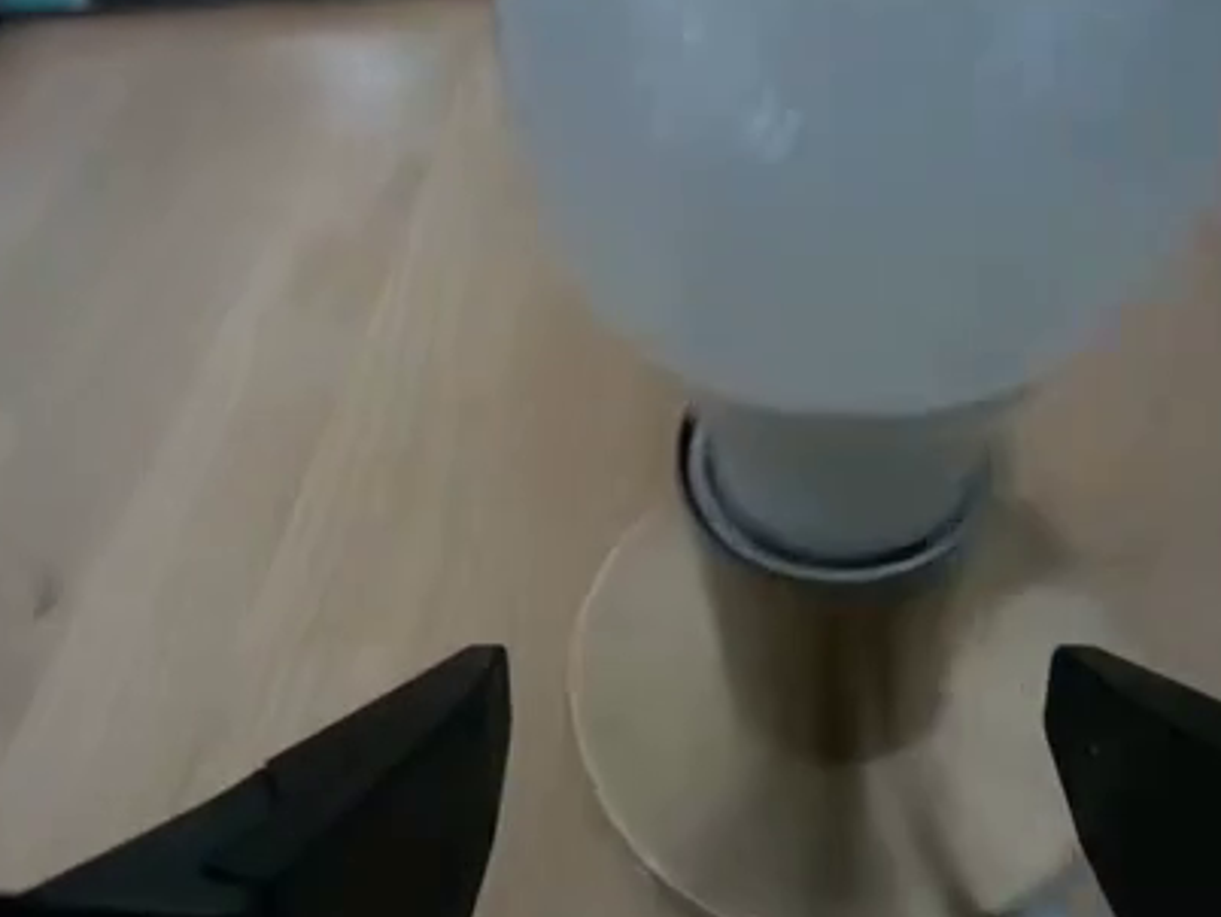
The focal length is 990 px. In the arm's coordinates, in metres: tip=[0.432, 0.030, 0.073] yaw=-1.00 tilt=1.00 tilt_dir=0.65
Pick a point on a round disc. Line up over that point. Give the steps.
Round disc: pixel (855, 860)
Where the gripper would land: (805, 884)
Offset right in the image: about 0.009 m
Offset up in the image: about 0.004 m
Image right, in the arm's axes = (cos(yaw), sin(yaw)) = (cos(-1.00), sin(-1.00)) = (0.540, -0.841)
Image up, in the arm's axes = (-sin(yaw), cos(yaw)) = (0.841, 0.540)
Move = offset right * image right + offset up * image up = 0.009 * (0.540, -0.841) + 0.004 * (0.841, 0.540) = (0.008, -0.005) m
Target = tip + move = (0.432, 0.030) + (0.008, -0.005) = (0.440, 0.025) m
Distance to move = sqrt(0.008^2 + (-0.005)^2) = 0.009 m
Already lined up (within 0.02 m)? 0.009 < 0.02, so yes
